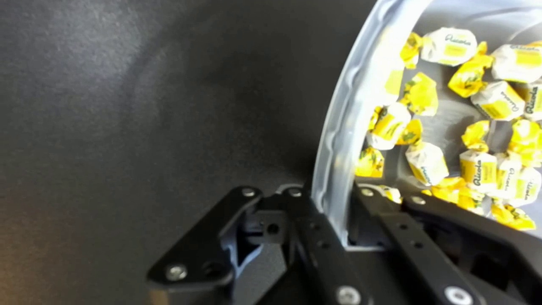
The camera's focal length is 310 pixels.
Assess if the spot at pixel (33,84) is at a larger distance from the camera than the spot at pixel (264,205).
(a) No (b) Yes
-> b
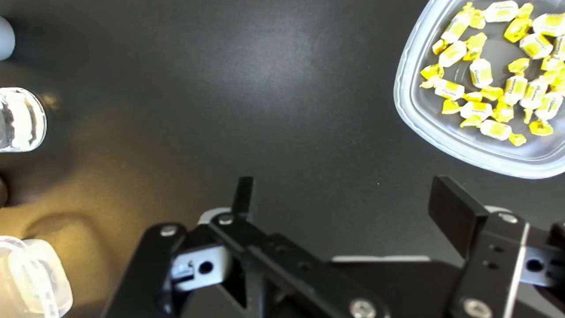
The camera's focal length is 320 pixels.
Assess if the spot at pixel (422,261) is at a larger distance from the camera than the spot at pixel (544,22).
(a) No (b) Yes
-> a
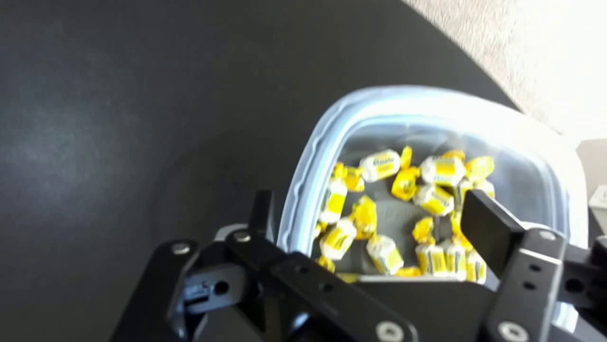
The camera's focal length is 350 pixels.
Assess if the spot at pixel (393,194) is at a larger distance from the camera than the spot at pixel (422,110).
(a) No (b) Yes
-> b
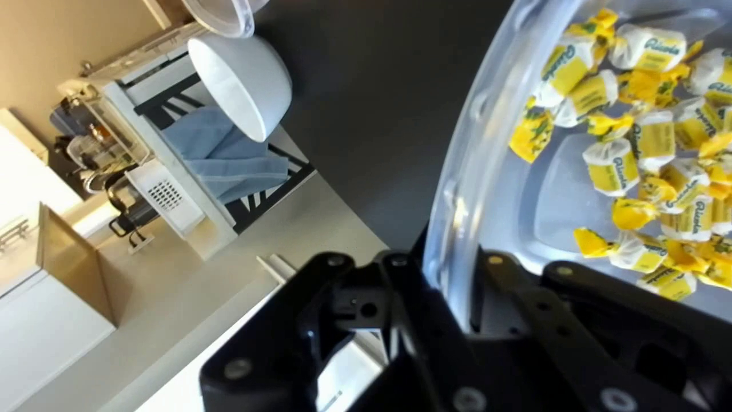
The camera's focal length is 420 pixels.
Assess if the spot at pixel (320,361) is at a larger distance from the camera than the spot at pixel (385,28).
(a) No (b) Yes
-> a
